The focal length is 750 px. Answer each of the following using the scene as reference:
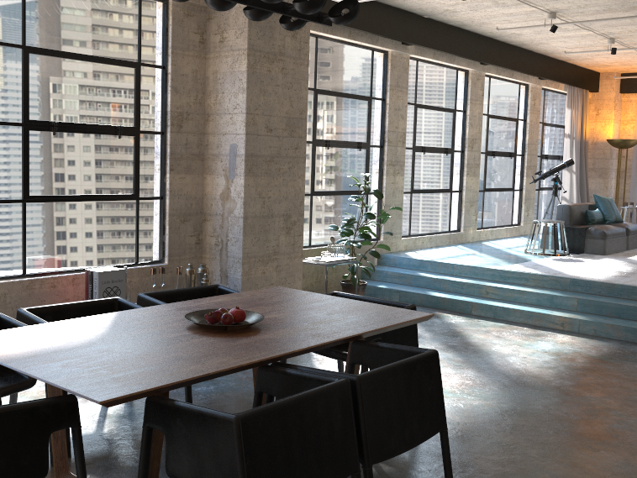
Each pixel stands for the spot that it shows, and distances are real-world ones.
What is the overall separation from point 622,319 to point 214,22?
509 centimetres

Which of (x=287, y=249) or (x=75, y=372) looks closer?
(x=75, y=372)

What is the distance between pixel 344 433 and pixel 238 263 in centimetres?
424

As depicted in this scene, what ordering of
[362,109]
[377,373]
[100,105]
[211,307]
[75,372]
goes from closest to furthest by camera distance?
[75,372]
[377,373]
[211,307]
[100,105]
[362,109]

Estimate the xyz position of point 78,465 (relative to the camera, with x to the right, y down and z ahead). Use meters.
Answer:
(-0.98, 0.92, 3.02)

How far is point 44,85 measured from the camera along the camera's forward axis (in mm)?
6122

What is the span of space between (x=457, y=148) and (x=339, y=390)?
8.95 metres

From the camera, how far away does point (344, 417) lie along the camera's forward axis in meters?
3.16

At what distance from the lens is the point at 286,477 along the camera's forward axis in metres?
2.86

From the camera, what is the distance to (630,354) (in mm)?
6880

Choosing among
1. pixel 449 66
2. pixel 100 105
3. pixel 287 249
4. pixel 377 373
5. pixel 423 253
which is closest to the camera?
pixel 377 373

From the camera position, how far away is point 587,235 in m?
10.9

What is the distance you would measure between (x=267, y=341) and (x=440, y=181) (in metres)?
7.99

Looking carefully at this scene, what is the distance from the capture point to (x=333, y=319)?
4.31 meters

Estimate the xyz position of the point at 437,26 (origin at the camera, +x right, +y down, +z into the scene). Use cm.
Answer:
(164, -294, 1030)

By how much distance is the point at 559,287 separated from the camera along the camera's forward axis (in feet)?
27.9

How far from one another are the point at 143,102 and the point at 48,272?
1.81 meters

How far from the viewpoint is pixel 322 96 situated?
352 inches

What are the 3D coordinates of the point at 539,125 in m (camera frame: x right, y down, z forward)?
(4.11, -2.11, 13.96)

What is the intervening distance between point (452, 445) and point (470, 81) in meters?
8.18

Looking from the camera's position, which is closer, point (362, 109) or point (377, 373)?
point (377, 373)

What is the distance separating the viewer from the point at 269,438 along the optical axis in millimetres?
2808
